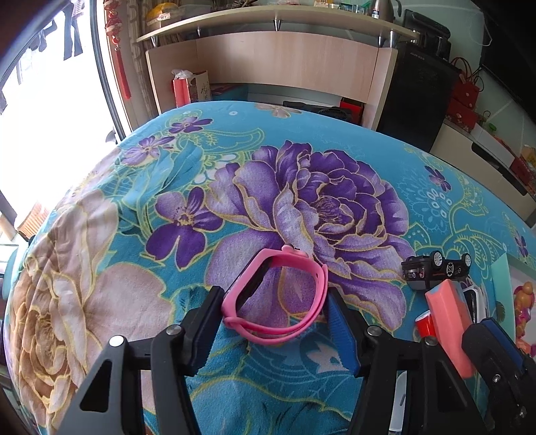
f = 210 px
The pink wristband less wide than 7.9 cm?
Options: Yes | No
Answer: Yes
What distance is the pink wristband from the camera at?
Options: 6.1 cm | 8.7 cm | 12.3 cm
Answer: 12.3 cm
